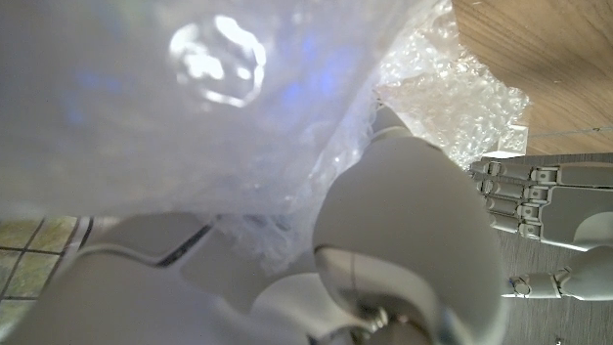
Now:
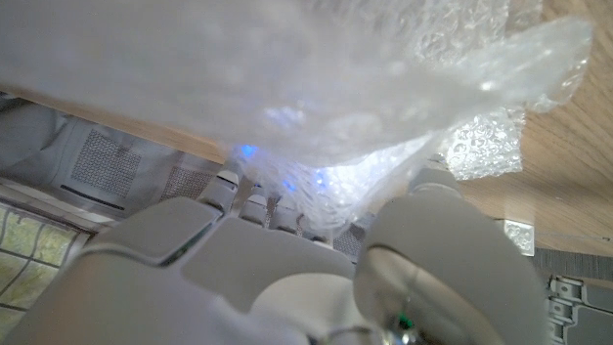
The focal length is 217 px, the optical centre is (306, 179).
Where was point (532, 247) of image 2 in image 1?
[524, 149]
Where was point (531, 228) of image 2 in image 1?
[525, 129]
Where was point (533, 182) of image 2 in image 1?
[534, 63]
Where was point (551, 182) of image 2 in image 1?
[553, 59]
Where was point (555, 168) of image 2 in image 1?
[559, 37]
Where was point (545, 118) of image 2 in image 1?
out of view
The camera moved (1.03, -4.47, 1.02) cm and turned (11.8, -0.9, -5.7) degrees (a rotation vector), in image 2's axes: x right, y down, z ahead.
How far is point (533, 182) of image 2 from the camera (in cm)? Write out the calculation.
Match in image 1: (534, 63)
Lens distortion: small, but non-square pixels can throw off triangulation
Depth ≈ 24.4 cm
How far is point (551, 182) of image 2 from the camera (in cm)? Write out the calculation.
Match in image 1: (553, 59)
Lens distortion: small, but non-square pixels can throw off triangulation
Depth ≈ 23.3 cm
